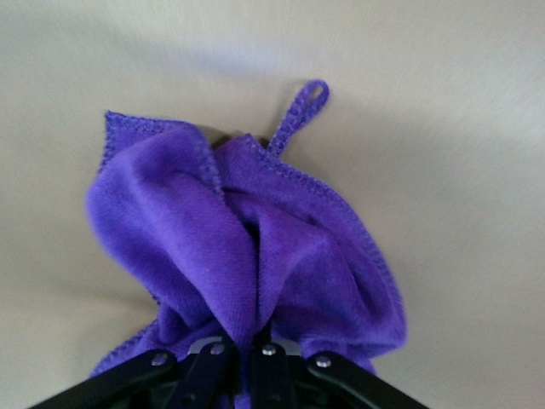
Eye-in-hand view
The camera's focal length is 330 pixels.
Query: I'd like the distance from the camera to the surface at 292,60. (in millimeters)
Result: ~136 mm
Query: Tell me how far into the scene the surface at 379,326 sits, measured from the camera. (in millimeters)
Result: ~152 mm
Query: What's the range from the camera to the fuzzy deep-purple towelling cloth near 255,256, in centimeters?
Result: ~14 cm
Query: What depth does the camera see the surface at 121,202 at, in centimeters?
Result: ~14 cm
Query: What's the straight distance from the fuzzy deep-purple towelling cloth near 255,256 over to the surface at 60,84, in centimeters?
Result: ~11 cm
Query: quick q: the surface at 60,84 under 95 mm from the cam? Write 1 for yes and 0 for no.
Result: 0
